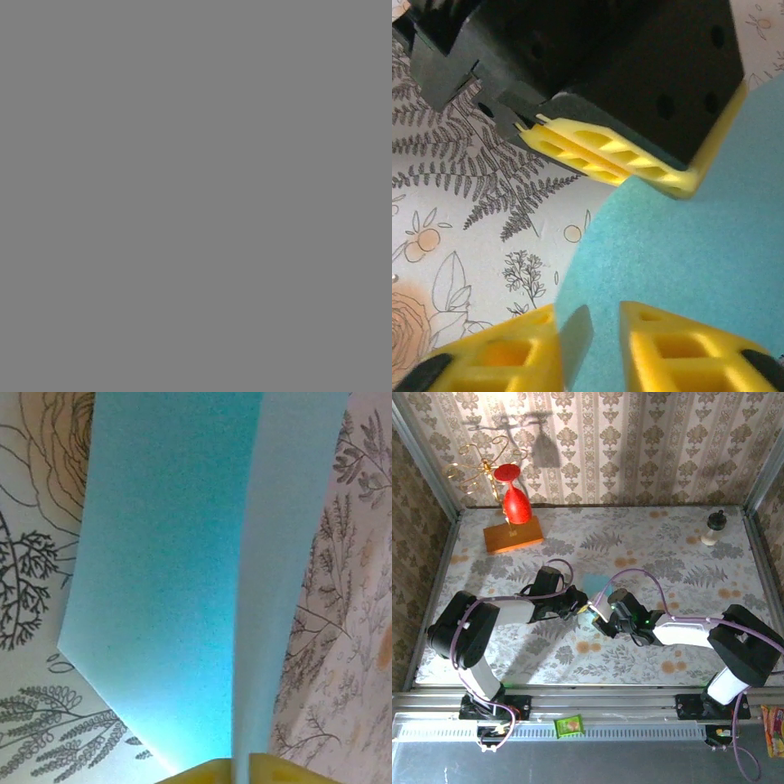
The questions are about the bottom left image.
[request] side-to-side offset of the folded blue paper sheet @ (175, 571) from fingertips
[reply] left by 1.4 cm
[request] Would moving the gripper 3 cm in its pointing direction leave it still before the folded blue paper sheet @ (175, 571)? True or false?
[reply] false
